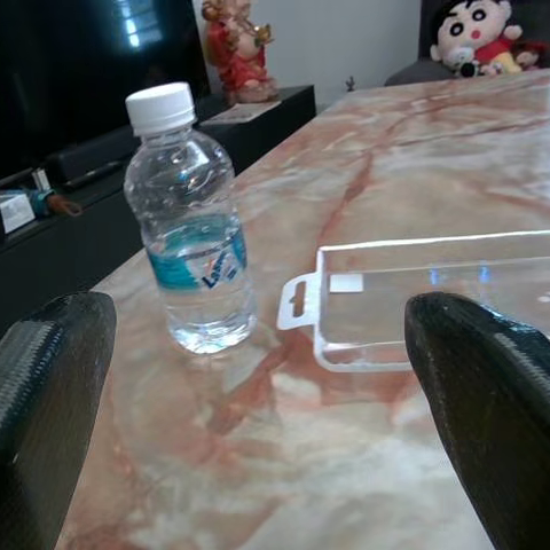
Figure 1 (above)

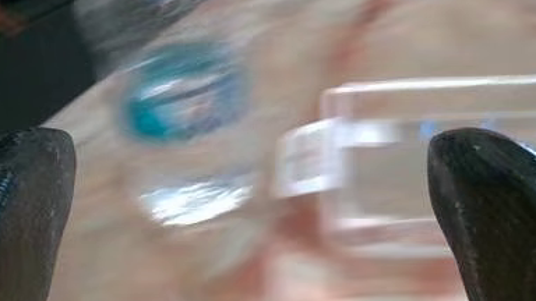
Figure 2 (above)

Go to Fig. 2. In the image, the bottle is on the left.
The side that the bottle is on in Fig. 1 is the left.
